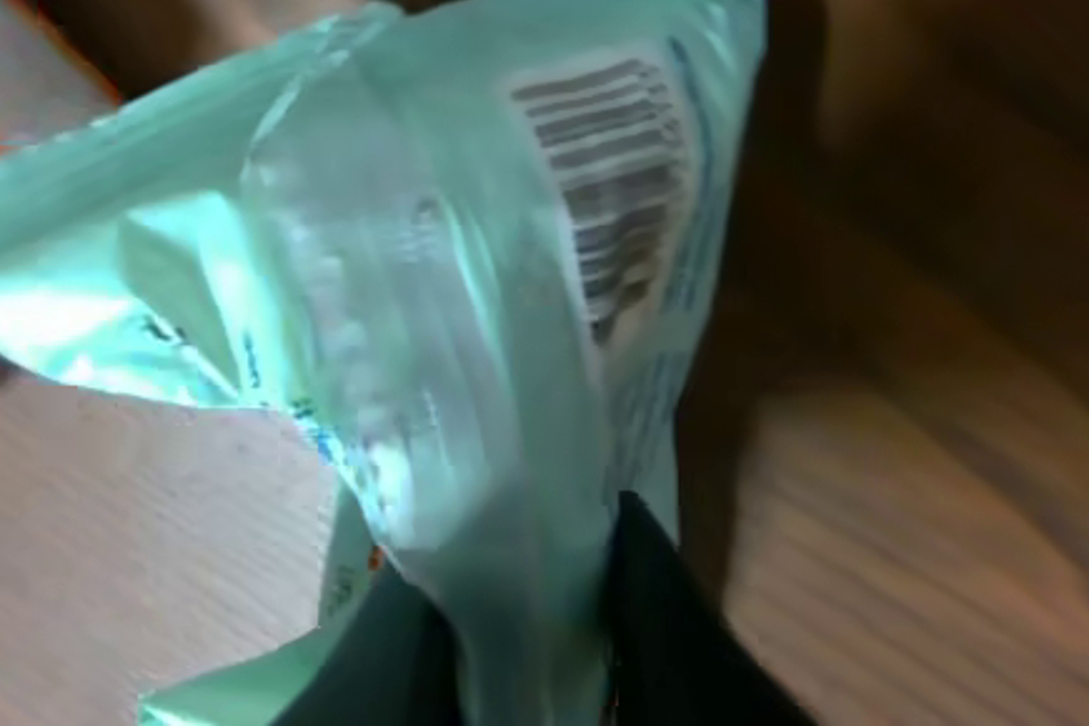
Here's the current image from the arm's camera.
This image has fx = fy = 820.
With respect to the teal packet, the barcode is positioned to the right in the frame.
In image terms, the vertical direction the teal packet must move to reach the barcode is up.
